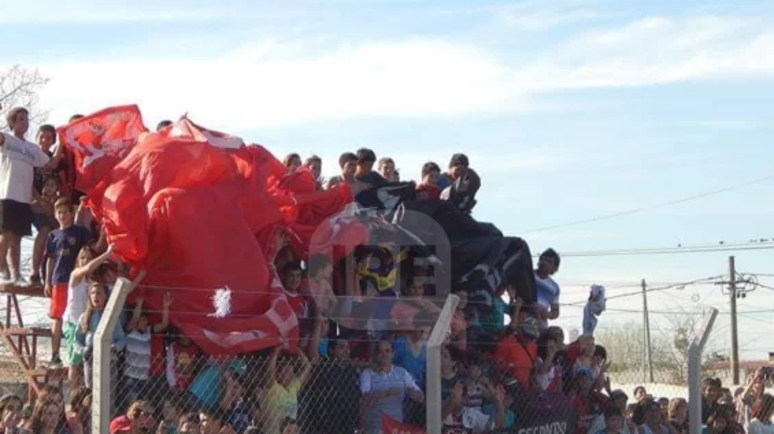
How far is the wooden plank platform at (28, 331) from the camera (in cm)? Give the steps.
Endpoints: (5, 330), (50, 332)
Actual span ≈ 39.2 cm
Span in the image = √((50 − 5)² + (332 − 330)²) = 45 px
Focal length ≈ 1470 px
Distance = focal length × actual span ÷ span in the image = 1470 × 39.2 ÷ 45 = 1280.5 cm
